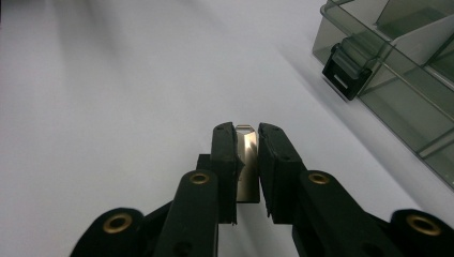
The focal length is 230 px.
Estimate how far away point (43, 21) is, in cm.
20.2
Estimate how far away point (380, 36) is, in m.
0.117
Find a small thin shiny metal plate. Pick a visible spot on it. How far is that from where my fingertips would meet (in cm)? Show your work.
Where the fingertips would meet: at (245, 141), depth ~ 11.2 cm
Small thin shiny metal plate: at (247, 193), depth ~ 8.8 cm
Forward = object depth - fingertip depth = 8.8 - 11.2 = -2.4 cm
Right of the fingertips ~ -0.1 cm
Down from the fingertips ~ 1.8 cm
Distance = sqrt(forward**2 + right**2 + down**2) = sqrt((-2.4)**2 + (-0.1)**2 + 1.8**2) = 3.0 cm
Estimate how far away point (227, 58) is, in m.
0.173
